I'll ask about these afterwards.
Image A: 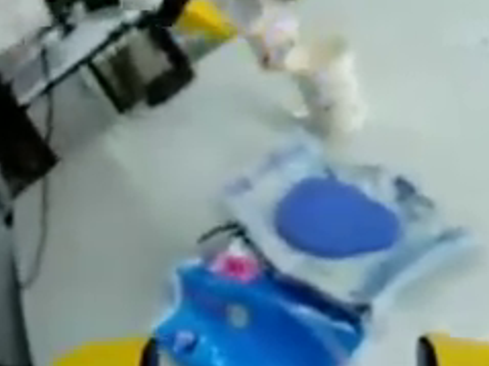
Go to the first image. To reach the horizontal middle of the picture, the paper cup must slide left.
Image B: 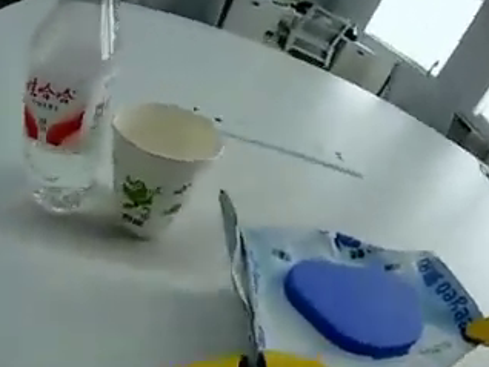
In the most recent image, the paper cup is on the left.
